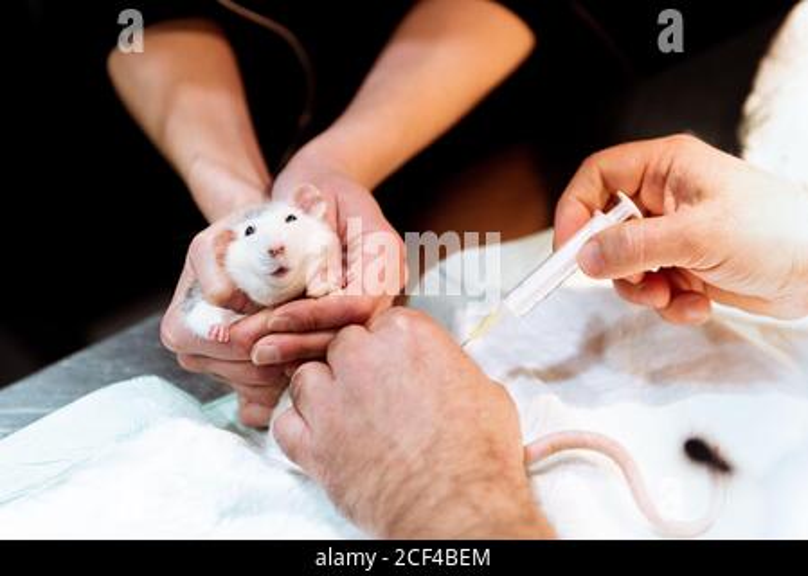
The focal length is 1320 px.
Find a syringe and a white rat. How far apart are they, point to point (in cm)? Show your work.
Syringe: at (555, 269), depth ≈ 63.7 cm
White rat: at (272, 260), depth ≈ 57.0 cm
Offset across the image ≈ 12.9 cm
Depth offset = 63.7 − 57.0 = 6.7 cm
Total distance = √(offset across the image² + depth offset²) = √(12.9² + 6.7²) = 14.5 cm
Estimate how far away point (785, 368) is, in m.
0.643
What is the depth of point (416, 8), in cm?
85.0
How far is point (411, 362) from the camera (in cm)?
59.0
